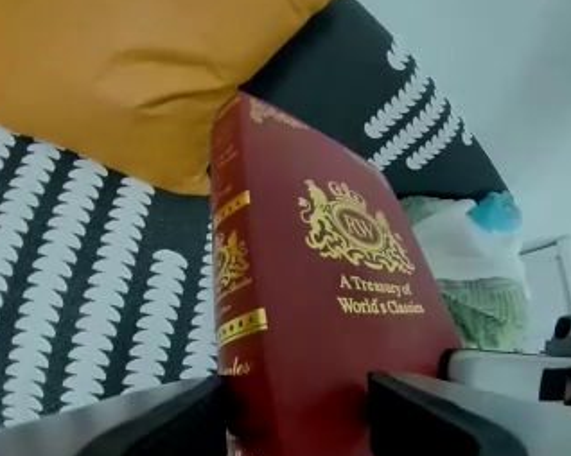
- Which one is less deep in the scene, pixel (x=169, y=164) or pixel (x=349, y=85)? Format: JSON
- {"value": "pixel (x=169, y=164)"}
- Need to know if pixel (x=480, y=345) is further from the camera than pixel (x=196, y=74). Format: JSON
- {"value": true}
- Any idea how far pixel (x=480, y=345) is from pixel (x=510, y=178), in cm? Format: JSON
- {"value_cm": 48.6}
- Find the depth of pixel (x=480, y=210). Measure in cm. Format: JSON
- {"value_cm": 62.2}
